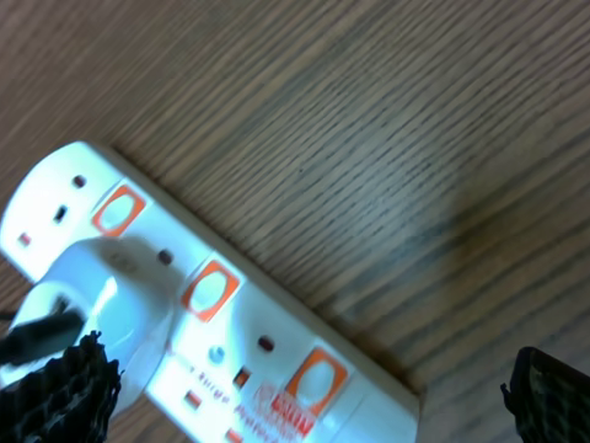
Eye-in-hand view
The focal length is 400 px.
Has pixel (424, 227) got more than 11 cm of space between it and the camera?
Answer:
Yes.
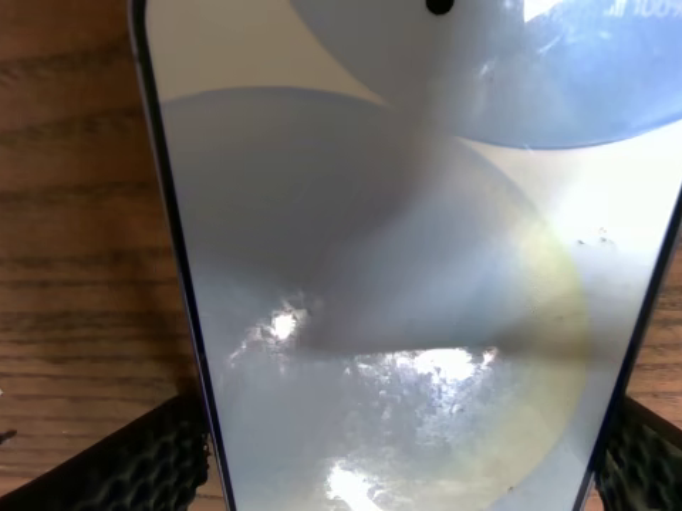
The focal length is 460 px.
Has pixel (36, 92) got more than 10 cm of space between it and the camera?
Answer:
No.
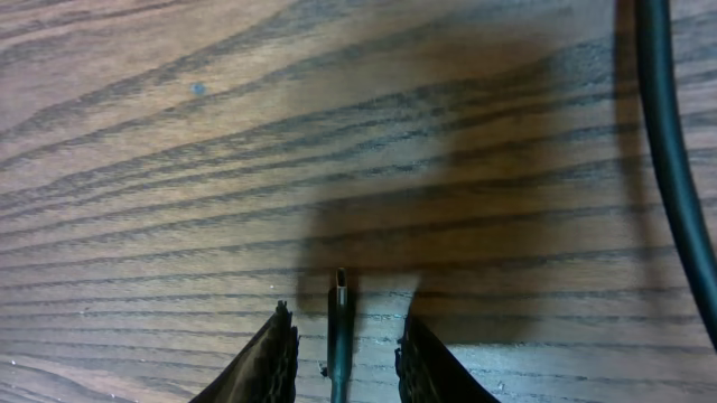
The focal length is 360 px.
Has pixel (73, 324) got more than 6 cm of space between it and the camera?
Answer:
Yes.
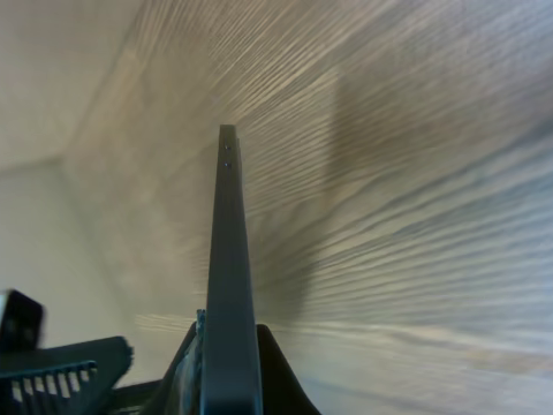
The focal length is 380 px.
Has pixel (318, 146) got more than 20 cm of space between it and the camera?
Answer:
Yes.
